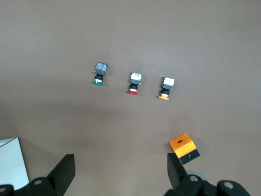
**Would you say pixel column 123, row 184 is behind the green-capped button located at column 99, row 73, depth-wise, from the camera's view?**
Yes.

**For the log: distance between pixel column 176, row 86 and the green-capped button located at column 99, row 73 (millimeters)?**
About 282 millimetres.

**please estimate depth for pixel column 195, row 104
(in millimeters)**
About 594 millimetres.

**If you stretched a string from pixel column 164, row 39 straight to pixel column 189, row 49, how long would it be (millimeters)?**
About 97 millimetres.

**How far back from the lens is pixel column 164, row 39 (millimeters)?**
About 554 millimetres.

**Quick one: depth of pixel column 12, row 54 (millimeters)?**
About 556 millimetres.

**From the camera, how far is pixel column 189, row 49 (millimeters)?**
About 560 millimetres.

